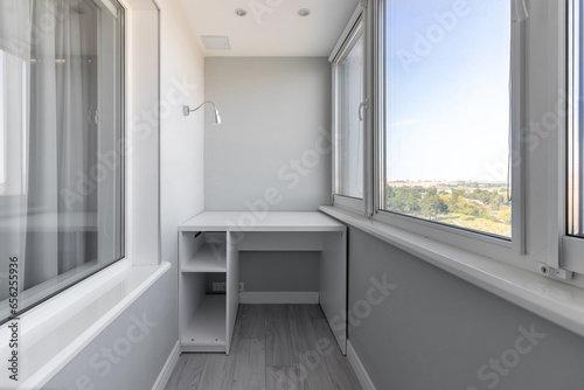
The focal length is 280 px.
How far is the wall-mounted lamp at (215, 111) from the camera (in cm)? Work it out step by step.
Edges: (182, 108), (221, 118)
True span ~ 28.9 cm
Span in pixels = sqrt((221 - 182)**2 + (118 - 108)**2) = 40 px
Distance = focal length * true span / span in pixels = 280 * 28.9 / 40 = 202.3 cm
